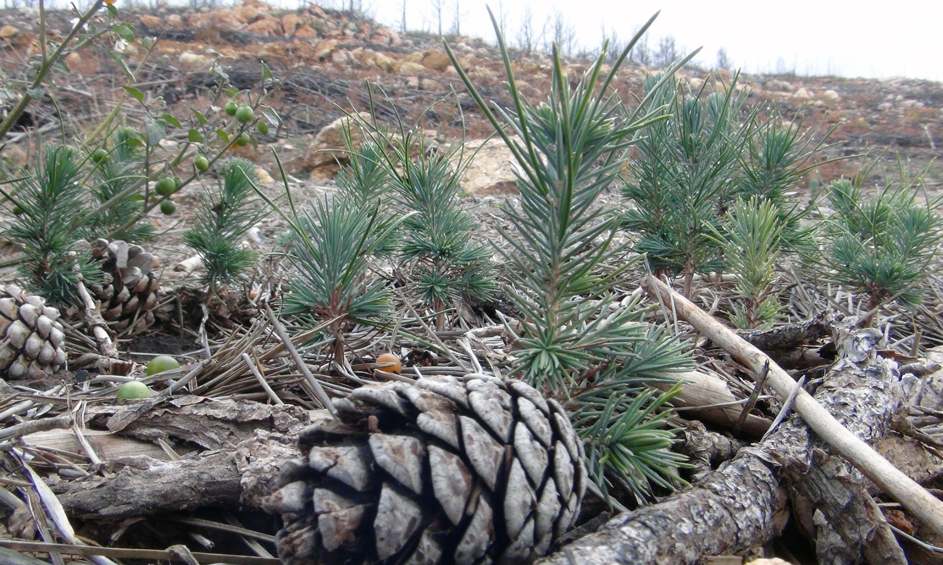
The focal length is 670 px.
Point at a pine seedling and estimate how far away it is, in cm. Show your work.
Pixel: (581, 259)
Endpoints: (554, 48), (615, 478)
Span in the image = √((615 − 554)² + (478 − 48)²) = 434 px
Actual span ≈ 15.6 cm
Depth = focal length × actual span ÷ span in the image = 670 × 15.6 ÷ 434 = 24.1 cm
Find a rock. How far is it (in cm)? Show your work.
Pixel: (331, 144)
Endpoints: (300, 169), (367, 113)
Span in the image = √((367 − 300)² + (169 − 113)²) = 87 px
Actual span ≈ 17.2 cm
Depth = focal length × actual span ÷ span in the image = 670 × 17.2 ÷ 87 = 132.5 cm
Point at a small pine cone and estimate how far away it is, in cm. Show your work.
Pixel: (125, 285)
Endpoints: (117, 240), (135, 331)
Span in the image = √((135 − 117)² + (331 − 240)²) = 93 px
Actual span ≈ 6.5 cm
Depth = focal length × actual span ÷ span in the image = 670 × 6.5 ÷ 93 = 46.8 cm
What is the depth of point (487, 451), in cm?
20.0
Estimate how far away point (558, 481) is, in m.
0.205
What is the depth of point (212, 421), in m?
0.289
